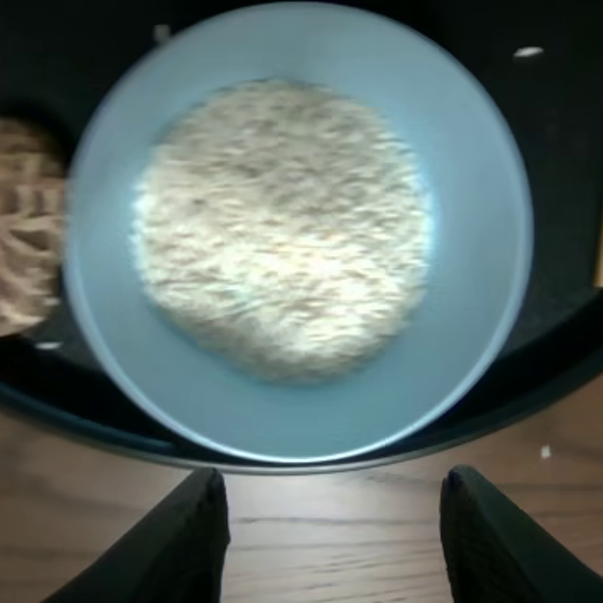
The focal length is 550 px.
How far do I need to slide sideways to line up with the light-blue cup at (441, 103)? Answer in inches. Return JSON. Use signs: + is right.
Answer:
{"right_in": 1.2}
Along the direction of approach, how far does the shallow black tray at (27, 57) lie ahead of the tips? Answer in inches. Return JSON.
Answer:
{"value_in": 4.1}
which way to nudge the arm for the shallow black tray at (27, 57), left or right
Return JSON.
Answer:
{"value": "left"}
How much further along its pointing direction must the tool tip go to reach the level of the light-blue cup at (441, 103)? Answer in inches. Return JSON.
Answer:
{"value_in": 3.4}
